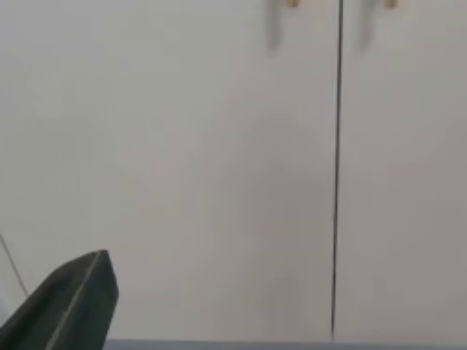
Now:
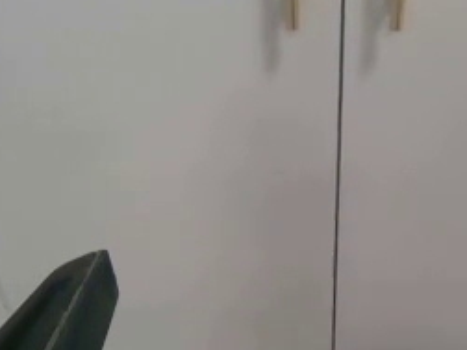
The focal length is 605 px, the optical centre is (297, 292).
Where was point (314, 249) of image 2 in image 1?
[314, 223]
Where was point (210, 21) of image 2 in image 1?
[216, 2]
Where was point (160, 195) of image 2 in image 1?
[168, 171]
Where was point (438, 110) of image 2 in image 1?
[432, 87]
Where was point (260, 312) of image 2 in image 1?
[263, 286]
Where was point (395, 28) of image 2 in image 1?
[390, 6]
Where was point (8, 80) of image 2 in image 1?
[24, 60]
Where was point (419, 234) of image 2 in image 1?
[415, 208]
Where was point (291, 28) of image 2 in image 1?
[293, 5]
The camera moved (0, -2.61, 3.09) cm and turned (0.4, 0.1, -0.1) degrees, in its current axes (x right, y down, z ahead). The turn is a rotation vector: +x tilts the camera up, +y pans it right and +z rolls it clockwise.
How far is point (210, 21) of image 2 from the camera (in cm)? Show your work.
Match in image 1: (216, 2)
Lens distortion: small
Corrected for the turn = (216, 2) rotated by (-0.4, -0.1, 0.1) degrees = (216, 7)
Parallax in y = 7 - 21 = -14 px
Pixels from centre = 7 - 292 = -285 px
Depth = (focal length · move down - pixels from centre · move ahead) / parallax = (605 · (-2.61) - (-285) · 3.09) / (-14) = (-1579.05 - (-880.65)) / (-14) = -698.4 / (-14) = 49.9 cm
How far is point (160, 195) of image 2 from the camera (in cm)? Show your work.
Match in image 1: (168, 171)
Lens distortion: small
Corrected for the turn = (168, 171) rotated by (-0.4, -0.1, 0.1) degrees = (167, 175)
Parallax in y = 175 - 195 = -20 px
Pixels from centre = 175 - 292 = -117 px
Depth = (focal length · move down - pixels from centre · move ahead) / parallax = (605 · (-2.61) - (-117) · 3.09) / (-20) = (-1579.05 - (-361.53)) / (-20) = -1217.52 / (-20) = 60.9 cm
